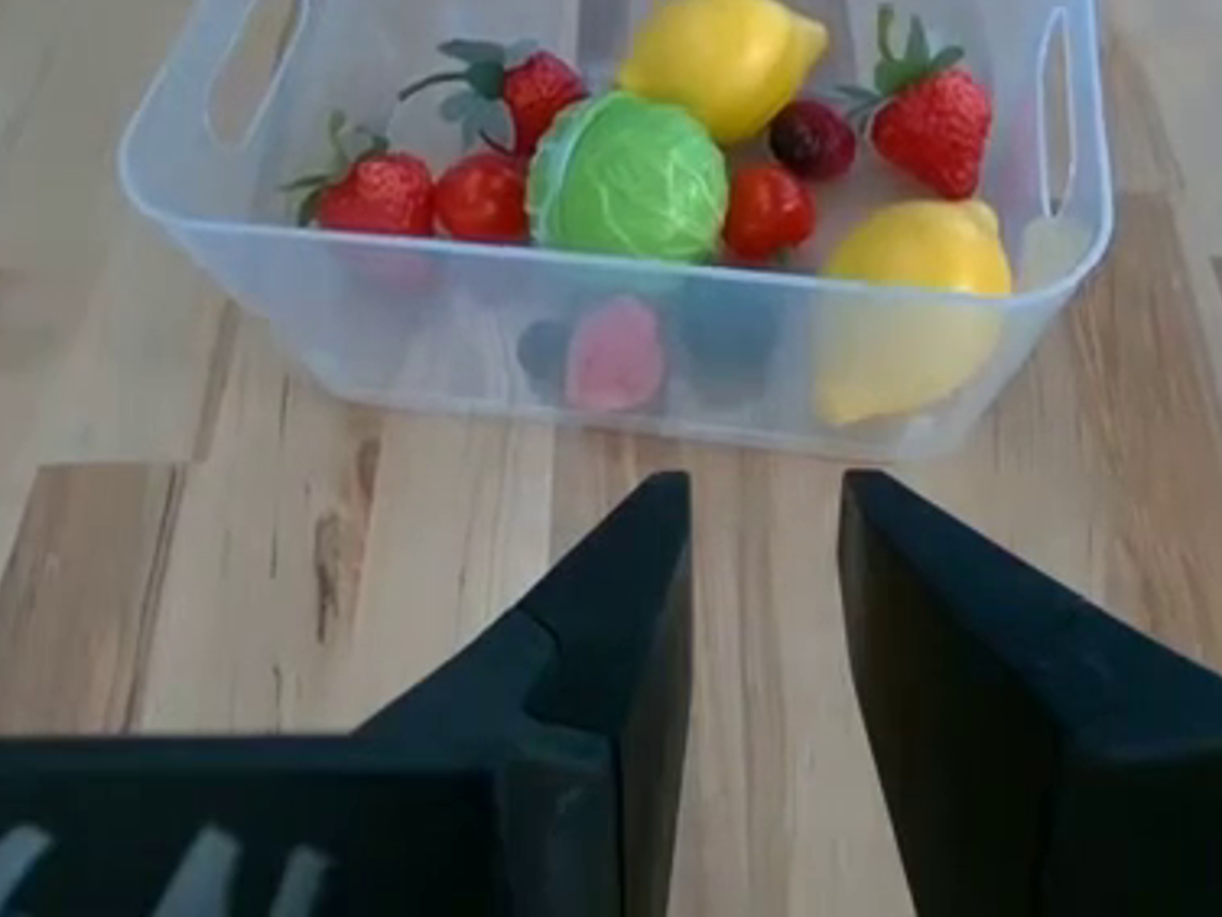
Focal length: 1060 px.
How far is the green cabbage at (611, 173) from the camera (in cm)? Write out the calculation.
Real span ≈ 4.8 cm
Edge pixels: (531, 164), (725, 186)
Span in pixels = √((725 − 531)² + (186 − 164)²) = 195 px
Distance from the camera = focal length × real span / span in pixels = 1060 × 4.8 / 195 = 26.1 cm
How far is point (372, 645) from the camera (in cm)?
24.0
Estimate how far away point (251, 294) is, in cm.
23.0
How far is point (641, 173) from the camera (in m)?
0.253
